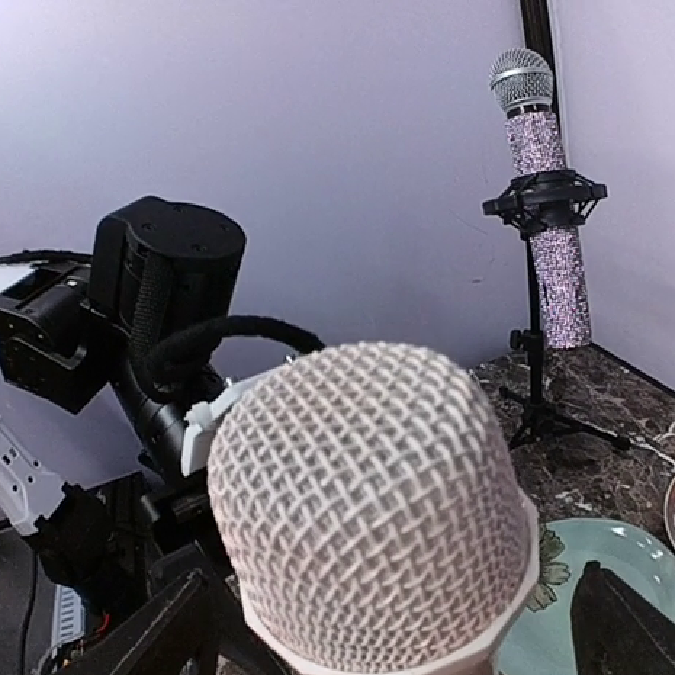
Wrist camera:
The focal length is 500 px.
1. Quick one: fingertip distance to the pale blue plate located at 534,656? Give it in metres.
roughly 0.34 metres
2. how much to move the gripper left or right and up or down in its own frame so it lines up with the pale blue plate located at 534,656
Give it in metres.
Shift 0.12 metres right and 0.29 metres down.
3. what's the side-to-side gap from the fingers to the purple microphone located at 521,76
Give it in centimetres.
Probably 9 centimetres right.
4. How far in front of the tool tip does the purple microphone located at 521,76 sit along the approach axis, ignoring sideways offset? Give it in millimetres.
About 317 millimetres along the axis.
